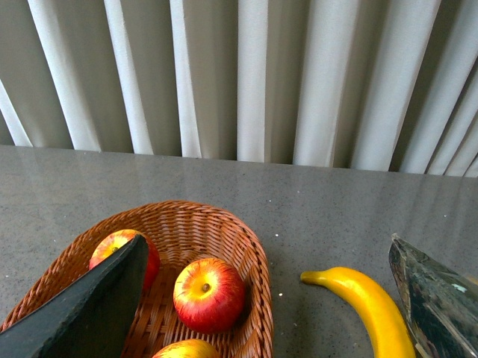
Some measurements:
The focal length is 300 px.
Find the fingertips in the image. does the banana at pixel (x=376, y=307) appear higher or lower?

Lower

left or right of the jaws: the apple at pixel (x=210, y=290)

left

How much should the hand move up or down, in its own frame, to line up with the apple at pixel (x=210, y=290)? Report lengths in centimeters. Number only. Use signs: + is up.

-15.9

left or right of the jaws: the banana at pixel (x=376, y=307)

right

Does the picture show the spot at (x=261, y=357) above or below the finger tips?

Below

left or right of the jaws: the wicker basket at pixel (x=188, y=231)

left

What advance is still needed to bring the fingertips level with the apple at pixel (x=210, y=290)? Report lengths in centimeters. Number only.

11.5

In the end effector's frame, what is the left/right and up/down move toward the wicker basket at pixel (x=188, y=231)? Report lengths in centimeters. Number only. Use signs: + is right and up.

(-7.8, -19.4)

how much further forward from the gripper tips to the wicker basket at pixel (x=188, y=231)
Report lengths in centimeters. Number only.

24.6

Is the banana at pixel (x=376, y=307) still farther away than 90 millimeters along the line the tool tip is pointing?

Yes

